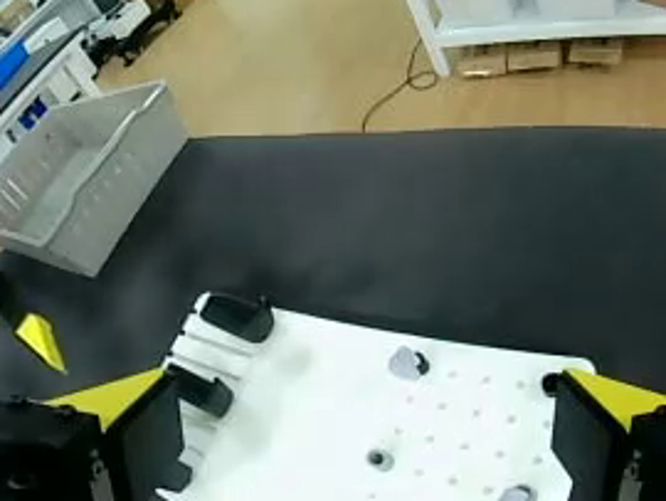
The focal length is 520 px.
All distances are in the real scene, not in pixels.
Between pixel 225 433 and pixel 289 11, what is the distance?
9.383ft

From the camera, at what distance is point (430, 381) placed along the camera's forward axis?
287 mm

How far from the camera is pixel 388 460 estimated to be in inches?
10.25

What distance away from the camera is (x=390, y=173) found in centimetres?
41.6

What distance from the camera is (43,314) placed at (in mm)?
535

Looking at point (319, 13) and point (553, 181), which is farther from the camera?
point (319, 13)

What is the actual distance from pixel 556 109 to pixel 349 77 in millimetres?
902

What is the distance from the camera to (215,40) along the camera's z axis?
298.3 centimetres

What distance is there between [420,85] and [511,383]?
66.75 inches

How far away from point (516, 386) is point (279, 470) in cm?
14.6

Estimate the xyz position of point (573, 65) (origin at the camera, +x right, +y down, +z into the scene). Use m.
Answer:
(0.786, -0.600, 1.508)

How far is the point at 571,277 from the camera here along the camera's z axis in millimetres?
288

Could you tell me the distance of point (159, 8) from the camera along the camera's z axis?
11.969 feet

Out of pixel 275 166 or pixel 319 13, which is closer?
pixel 275 166

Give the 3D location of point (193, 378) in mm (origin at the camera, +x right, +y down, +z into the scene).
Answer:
(-95, 88, 339)

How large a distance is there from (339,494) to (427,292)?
0.139 meters

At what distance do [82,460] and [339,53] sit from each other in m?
2.311

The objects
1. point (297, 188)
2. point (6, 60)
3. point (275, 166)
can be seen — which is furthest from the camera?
point (6, 60)

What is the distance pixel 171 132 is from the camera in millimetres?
591

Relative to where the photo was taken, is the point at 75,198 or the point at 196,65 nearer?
the point at 75,198

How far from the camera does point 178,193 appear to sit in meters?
0.548

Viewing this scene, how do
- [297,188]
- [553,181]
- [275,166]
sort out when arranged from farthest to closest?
1. [275,166]
2. [297,188]
3. [553,181]

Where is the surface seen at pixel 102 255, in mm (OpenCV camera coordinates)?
(-251, 10, 531)
